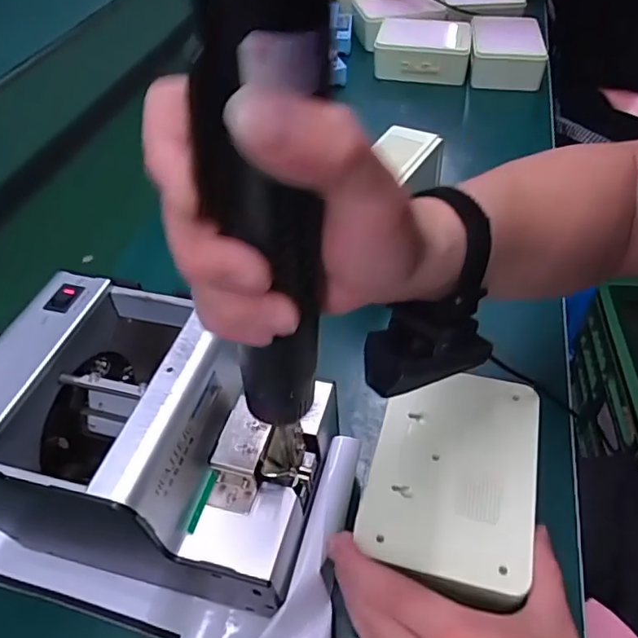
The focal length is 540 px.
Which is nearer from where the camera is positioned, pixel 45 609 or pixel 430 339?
pixel 430 339

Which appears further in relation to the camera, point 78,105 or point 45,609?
point 78,105

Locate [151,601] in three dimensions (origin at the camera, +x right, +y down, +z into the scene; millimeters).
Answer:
(-104, 176, 361)

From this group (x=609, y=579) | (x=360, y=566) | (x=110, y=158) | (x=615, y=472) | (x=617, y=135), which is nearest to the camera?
(x=360, y=566)

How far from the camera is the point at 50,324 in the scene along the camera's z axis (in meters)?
0.322

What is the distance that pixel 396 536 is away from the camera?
1.056 ft

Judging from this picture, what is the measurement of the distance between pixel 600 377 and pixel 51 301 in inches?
35.03

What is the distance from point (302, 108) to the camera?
0.453 feet

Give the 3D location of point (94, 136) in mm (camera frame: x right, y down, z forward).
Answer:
(-252, -209, 619)

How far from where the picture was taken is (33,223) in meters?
0.624

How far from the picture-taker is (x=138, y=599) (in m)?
0.362

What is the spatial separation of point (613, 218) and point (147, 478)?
304 millimetres

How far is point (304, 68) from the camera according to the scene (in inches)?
5.53

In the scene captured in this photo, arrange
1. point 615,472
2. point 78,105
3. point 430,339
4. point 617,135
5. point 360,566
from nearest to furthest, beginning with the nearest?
point 430,339 < point 360,566 < point 615,472 < point 617,135 < point 78,105

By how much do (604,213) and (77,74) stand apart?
42.28 inches

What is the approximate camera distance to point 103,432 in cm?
31.8

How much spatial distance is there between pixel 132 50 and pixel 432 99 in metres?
0.681

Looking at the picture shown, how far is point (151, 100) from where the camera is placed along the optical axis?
7.03 inches

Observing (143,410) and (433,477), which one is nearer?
(143,410)

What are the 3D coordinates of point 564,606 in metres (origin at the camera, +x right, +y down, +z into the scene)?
(0.132, 0.153, 0.288)

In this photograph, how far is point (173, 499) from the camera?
0.309 m

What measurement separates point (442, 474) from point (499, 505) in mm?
38

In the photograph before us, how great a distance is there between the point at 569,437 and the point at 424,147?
0.285 m
